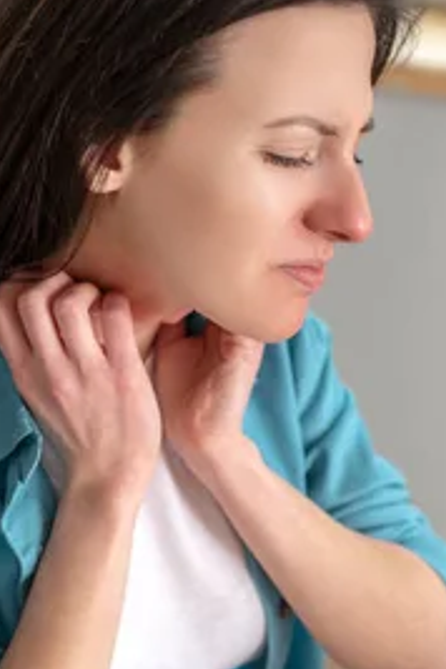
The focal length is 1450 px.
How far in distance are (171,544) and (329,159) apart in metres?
0.30

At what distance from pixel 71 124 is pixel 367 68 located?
189mm

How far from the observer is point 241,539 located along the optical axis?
3.39 ft

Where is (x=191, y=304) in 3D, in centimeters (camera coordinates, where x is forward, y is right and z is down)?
(96, -2, -2)

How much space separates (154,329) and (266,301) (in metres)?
0.13

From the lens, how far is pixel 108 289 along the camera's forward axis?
0.98 m

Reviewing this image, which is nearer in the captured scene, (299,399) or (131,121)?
(131,121)

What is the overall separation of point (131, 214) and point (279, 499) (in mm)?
223

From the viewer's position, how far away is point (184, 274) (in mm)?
934

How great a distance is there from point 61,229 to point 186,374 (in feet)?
0.49

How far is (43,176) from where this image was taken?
3.01 ft

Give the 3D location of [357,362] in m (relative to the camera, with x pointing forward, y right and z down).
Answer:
(2.21, 0.20, 0.04)

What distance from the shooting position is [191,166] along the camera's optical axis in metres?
0.90

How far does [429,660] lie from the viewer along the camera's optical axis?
3.45 ft

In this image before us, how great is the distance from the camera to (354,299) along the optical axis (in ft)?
7.12

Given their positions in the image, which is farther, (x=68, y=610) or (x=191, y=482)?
(x=191, y=482)

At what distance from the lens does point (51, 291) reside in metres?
0.93

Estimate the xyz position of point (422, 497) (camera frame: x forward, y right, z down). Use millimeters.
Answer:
(2263, 310, 254)

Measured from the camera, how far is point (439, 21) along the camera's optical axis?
2.19 m

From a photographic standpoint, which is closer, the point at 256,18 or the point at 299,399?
the point at 256,18

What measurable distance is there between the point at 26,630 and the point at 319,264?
299mm
